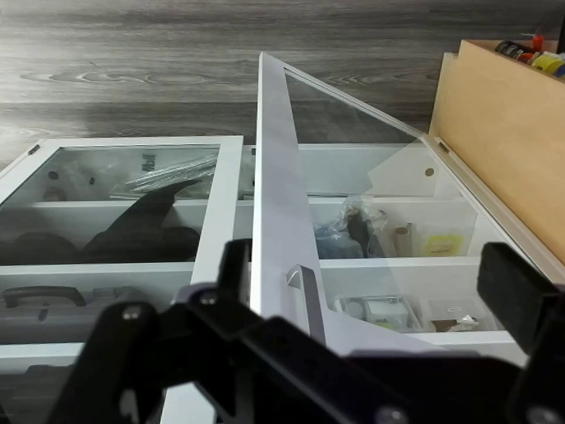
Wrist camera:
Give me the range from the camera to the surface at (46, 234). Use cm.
107.5
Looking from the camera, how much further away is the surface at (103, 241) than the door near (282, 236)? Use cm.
57.2
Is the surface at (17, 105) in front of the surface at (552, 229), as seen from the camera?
no
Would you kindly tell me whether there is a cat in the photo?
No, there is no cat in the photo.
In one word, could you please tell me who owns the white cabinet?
Unknown: the photo can't show that.
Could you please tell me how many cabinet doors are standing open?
One cabinet door is standing open.
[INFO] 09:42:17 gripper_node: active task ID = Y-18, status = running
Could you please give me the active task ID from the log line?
The task ID is Y-18.
